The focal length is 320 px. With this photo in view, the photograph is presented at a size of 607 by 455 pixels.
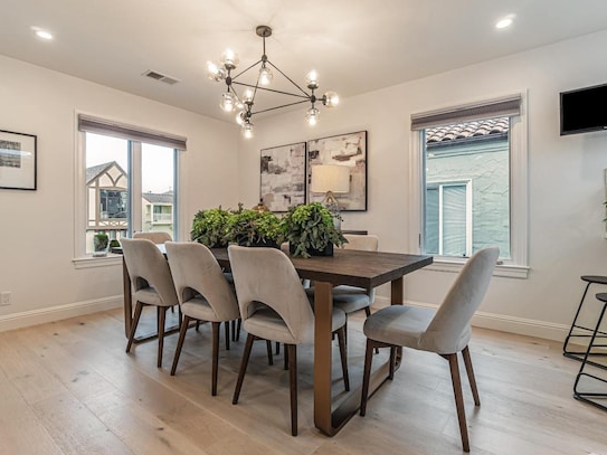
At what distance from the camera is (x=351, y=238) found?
276cm

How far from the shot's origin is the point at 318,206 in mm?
2074

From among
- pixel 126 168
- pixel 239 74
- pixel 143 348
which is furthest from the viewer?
pixel 126 168

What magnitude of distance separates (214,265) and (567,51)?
3355 mm

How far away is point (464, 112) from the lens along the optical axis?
3.24 meters

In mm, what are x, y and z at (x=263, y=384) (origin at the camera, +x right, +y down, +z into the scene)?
(-258, 1004, 2068)

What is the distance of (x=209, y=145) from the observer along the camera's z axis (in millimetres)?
4846

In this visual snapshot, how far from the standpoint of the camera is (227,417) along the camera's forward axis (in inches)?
67.5

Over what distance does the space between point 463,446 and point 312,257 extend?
120 cm

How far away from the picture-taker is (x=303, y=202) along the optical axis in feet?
14.7

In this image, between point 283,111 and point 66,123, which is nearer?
point 66,123

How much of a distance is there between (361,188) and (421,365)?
214cm

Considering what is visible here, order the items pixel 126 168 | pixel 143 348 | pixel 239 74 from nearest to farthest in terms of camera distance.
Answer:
pixel 143 348 < pixel 239 74 < pixel 126 168

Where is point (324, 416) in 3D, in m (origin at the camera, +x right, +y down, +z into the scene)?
(0.10, 0.92, 1.57)

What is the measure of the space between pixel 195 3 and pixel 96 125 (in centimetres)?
208

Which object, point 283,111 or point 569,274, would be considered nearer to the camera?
point 569,274

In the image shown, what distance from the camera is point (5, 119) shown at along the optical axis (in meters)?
3.03

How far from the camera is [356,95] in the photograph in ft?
13.0

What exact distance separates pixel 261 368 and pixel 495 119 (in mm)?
3087

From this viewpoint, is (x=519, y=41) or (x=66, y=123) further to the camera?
(x=66, y=123)

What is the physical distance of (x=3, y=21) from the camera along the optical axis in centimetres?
249

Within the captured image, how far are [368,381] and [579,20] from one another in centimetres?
307

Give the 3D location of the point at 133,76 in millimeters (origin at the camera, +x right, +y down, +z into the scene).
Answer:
(-1803, -1600, 3451)
